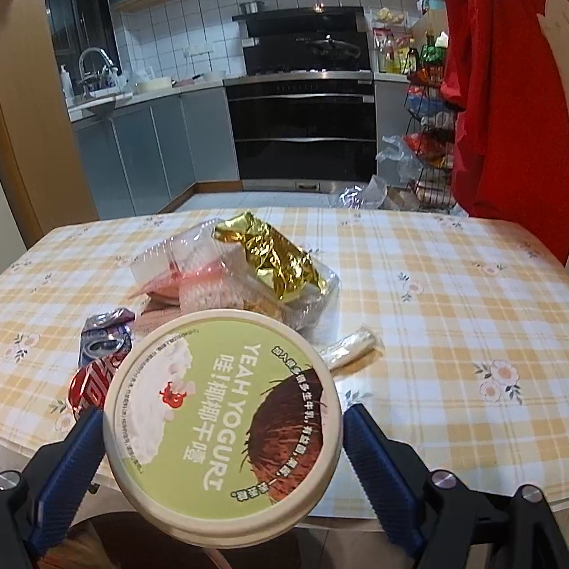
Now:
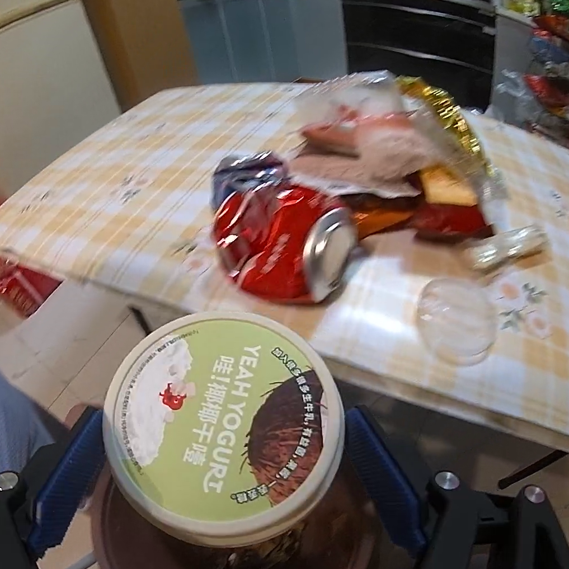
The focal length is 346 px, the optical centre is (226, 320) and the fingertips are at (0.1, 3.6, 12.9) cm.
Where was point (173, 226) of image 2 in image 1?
[51, 386]
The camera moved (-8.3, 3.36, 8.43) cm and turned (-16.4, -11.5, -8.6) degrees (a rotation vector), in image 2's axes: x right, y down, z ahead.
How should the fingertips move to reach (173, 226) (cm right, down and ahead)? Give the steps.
Match in image 1: (51, 386)
Lens distortion: too large to triangulate
Estimated depth ≈ 33.3 cm
Right of the camera ≈ -5.3 cm
Down from the camera ≈ -9.4 cm
Offset = (right, down, depth) − fingertips = (-5.3, -9.4, 33.3) − (0.1, 3.6, 12.9) = (-5.4, -13.0, 20.4) cm
Would closing now pinch that exact spot? no
